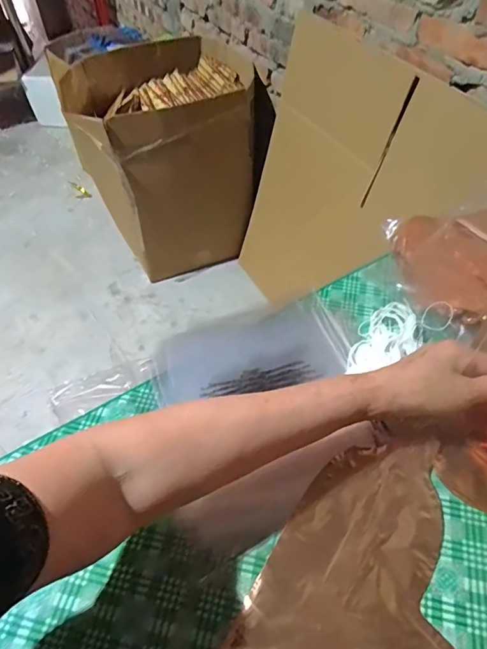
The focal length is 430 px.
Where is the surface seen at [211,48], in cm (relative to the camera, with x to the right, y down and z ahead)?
(-9.9, -85.0, 131.5)

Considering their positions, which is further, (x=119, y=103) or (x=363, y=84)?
(x=119, y=103)

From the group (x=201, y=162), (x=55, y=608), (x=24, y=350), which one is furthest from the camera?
(x=24, y=350)

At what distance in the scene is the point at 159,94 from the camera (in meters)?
1.31

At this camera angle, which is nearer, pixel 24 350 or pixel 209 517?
pixel 209 517

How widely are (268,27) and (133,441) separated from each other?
3.871ft

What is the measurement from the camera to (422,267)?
51.8 centimetres

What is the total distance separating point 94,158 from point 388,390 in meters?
1.03

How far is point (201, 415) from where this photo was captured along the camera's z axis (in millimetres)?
320

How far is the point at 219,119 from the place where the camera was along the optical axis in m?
1.15

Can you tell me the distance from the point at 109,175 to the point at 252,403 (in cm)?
100.8

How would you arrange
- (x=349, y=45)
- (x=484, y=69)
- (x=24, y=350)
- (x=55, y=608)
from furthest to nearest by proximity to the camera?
(x=24, y=350) > (x=349, y=45) > (x=484, y=69) > (x=55, y=608)

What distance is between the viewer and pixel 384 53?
84.2cm

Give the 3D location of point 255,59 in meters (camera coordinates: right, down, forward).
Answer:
(0.035, -0.742, 1.194)

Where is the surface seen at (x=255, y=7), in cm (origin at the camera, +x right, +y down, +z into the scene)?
(3.0, -81.7, 109.8)

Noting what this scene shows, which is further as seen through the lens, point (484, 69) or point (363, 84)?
point (363, 84)

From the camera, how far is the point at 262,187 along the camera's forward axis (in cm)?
129.8

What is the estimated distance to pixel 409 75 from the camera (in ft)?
2.66

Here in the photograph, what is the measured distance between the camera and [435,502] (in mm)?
382

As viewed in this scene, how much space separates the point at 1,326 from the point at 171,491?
1.26 meters

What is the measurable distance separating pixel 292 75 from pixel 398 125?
0.36 m

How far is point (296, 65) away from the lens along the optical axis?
3.465ft

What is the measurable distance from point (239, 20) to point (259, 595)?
1336 millimetres
